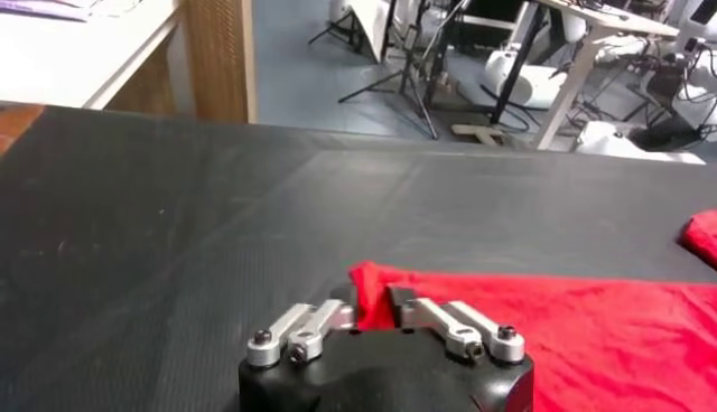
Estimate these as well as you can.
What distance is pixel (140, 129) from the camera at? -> Depth: 12.3 inches.
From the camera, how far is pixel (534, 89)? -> 97.3 inches, roughly.
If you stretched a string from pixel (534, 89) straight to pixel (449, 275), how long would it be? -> The distance is about 103.2 inches.
